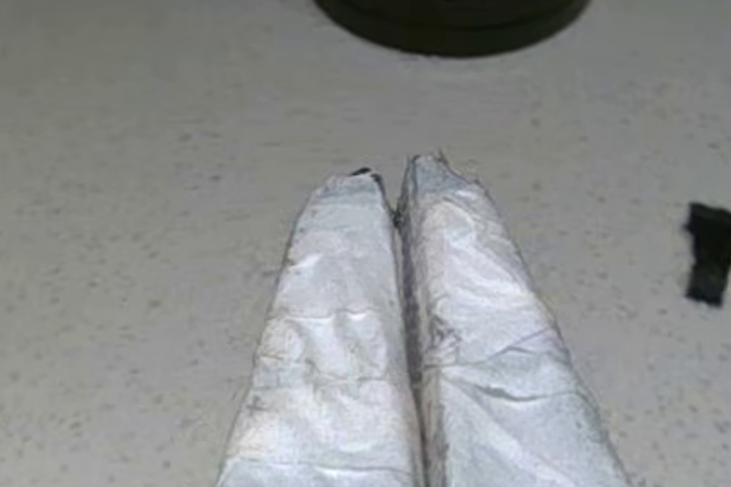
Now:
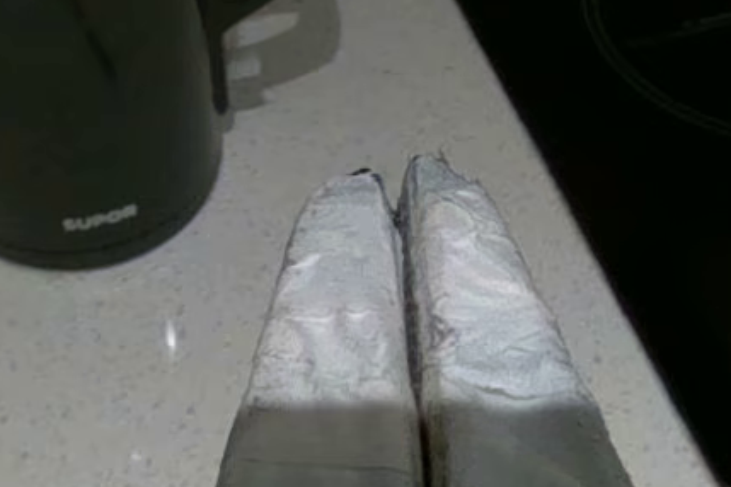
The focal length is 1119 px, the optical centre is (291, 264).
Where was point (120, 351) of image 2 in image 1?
[468, 127]
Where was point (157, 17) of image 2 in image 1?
out of view
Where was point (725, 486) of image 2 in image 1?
out of view
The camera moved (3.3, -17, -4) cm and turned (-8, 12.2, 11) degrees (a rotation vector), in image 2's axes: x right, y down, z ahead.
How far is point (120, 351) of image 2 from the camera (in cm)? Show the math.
Same point in image 1: (468, 127)
Lens distortion: small
With the camera's turn undone = (468, 127) rotated by (8, -12.2, -11) degrees = (186, -42)
Parallax in y = -42 - 351 = -393 px
Pixels from centre = -42 - 264 = -306 px
Depth = (focal length * move down - pixels from centre * move ahead) / parallax = (1119 * (-17) - (-306) * (-4)) / (-393) = (-19023 - 1224) / (-393) = -20247 / (-393) = 51.5 cm
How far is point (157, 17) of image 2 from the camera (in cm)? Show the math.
Same point in image 1: out of view, so can't triangulate
Depth by eye ~ 44.3 cm
